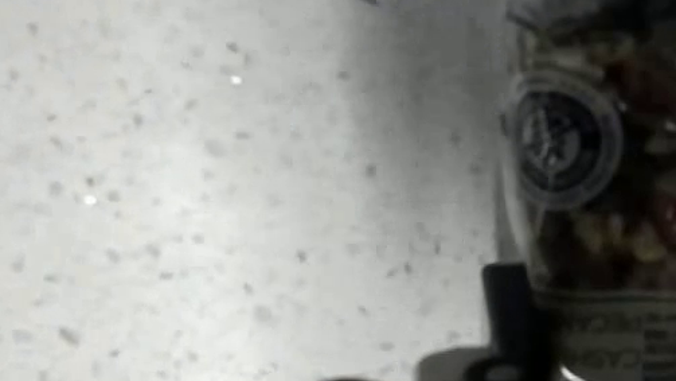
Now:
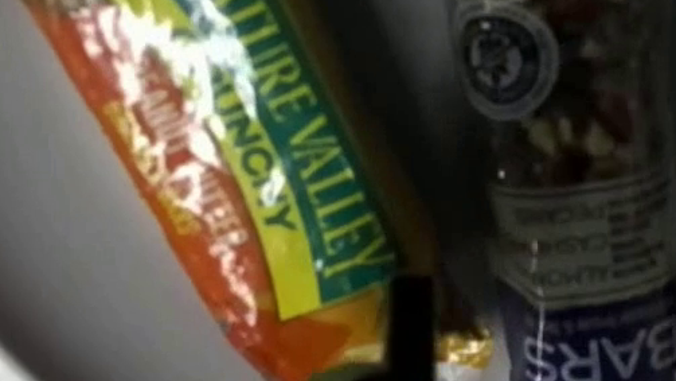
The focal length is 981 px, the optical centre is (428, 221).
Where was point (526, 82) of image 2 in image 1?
moved
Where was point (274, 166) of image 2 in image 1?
out of view
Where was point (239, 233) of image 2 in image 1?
out of view
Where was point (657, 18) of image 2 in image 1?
moved
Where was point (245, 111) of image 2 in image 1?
out of view
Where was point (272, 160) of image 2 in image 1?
out of view
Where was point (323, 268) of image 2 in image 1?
out of view
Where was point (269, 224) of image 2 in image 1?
out of view
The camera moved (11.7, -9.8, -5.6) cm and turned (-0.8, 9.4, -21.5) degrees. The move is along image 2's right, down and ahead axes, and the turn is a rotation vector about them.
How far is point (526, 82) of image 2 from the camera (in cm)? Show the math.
Same point in image 1: it moved, so can't triangulate
Estimated depth ≈ 15.8 cm
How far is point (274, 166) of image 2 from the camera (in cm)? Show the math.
Same point in image 1: out of view, so can't triangulate
Estimated depth ≈ 15.7 cm
